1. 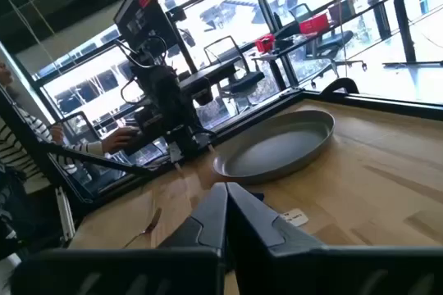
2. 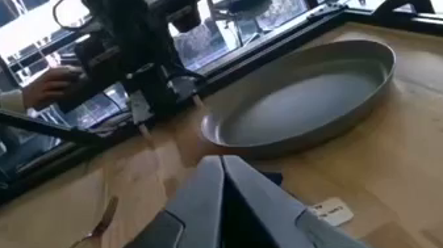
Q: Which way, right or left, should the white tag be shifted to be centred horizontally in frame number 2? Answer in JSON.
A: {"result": "left"}
